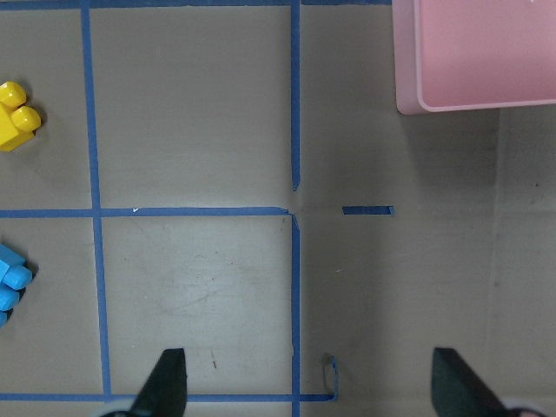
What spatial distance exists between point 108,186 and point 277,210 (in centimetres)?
20.6

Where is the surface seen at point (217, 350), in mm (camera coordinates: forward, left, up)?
(506, 79, -176)

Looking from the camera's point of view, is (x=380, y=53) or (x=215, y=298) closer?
(x=380, y=53)

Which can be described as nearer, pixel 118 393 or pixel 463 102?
pixel 463 102

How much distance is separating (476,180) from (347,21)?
0.784ft

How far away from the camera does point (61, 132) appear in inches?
18.81

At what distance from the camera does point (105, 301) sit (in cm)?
50.0

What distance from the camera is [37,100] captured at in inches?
18.66

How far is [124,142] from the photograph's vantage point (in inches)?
18.82

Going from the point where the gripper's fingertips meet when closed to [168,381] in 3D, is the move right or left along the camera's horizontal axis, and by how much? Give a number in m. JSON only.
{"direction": "left", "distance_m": 0.047}

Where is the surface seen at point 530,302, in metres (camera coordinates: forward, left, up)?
(0.493, -0.307, -0.114)

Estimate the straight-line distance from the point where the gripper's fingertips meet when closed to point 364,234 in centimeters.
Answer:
33.9

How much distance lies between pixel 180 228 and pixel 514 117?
41.5 cm

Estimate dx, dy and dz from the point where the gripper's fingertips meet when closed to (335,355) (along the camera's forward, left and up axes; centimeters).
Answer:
(34.4, -5.7, -12.5)

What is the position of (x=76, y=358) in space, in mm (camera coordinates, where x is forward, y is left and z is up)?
(510, 259, -188)

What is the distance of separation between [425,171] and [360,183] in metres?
0.077

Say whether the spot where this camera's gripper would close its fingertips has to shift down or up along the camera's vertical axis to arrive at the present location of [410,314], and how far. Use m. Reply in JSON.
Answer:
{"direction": "down", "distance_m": 0.071}

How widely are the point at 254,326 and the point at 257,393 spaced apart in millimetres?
88

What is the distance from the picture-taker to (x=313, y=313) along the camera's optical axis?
1.635ft

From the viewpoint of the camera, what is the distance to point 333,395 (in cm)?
51.0

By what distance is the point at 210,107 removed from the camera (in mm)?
472

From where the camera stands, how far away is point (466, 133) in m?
0.471

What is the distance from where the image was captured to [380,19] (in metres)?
0.458

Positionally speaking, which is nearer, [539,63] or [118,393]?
[539,63]

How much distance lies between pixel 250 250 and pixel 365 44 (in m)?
0.275
